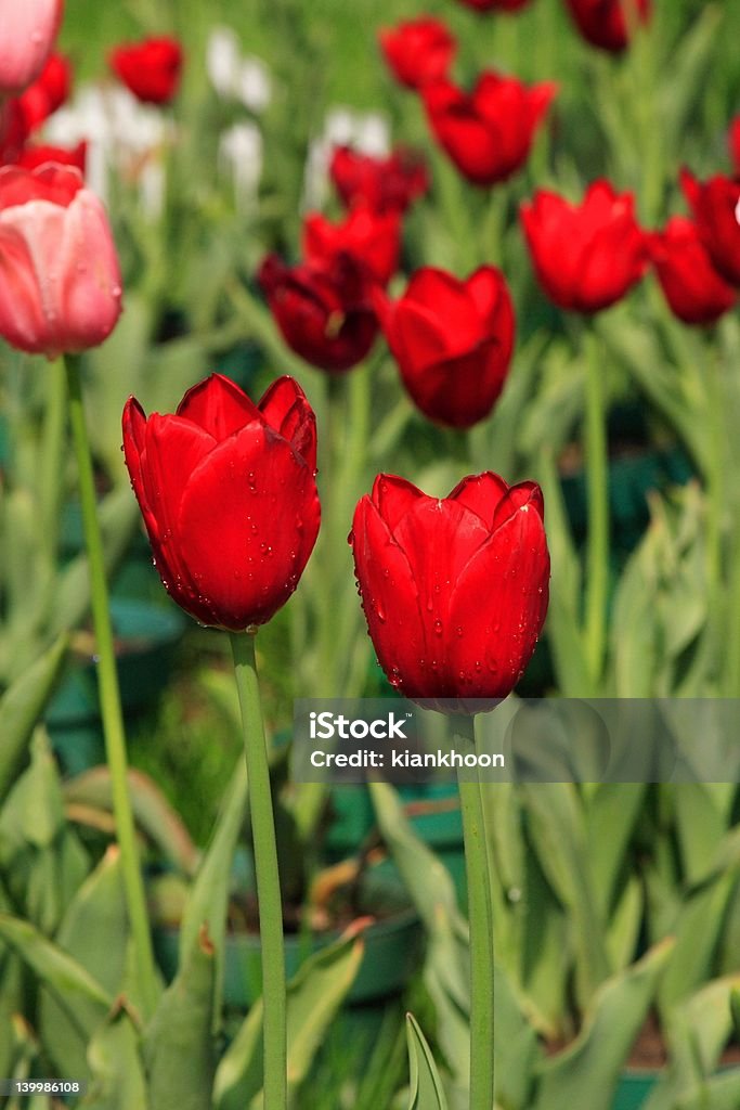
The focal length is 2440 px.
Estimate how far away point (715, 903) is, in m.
1.048
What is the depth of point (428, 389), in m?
0.990
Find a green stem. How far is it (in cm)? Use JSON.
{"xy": [108, 694], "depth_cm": 89.1}
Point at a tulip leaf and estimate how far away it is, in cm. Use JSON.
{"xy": [437, 929], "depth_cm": 97.6}
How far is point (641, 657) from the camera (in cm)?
112.9
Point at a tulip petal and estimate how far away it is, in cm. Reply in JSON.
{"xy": [247, 524], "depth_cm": 69.5}
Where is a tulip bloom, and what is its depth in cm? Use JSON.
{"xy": [228, 497], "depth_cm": 69.4}
